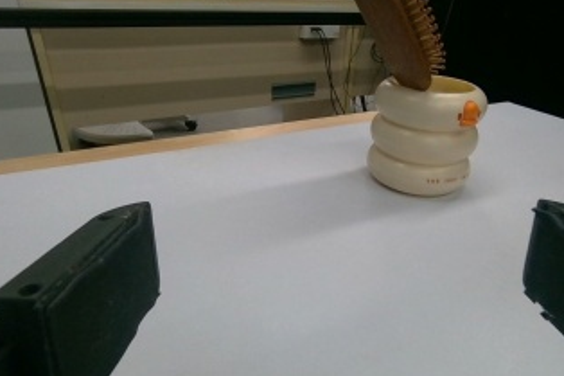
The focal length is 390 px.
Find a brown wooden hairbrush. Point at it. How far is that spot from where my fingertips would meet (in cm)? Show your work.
Where the fingertips would meet: at (332, 218), depth ≈ 11.4 cm
Brown wooden hairbrush: at (397, 13), depth ≈ 29.2 cm
Ahead = object depth - fingertip depth = 29.2 - 11.4 = 17.8 cm
Right of the fingertips ≈ 6.5 cm
Down from the fingertips ≈ -14.2 cm
Straight-line distance = √(ahead² + right² + down²) = √(17.8² + 6.5² + (-14.2)²) = 23.7 cm
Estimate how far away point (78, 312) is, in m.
0.063
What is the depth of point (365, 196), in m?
0.372
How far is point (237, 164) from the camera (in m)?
0.423
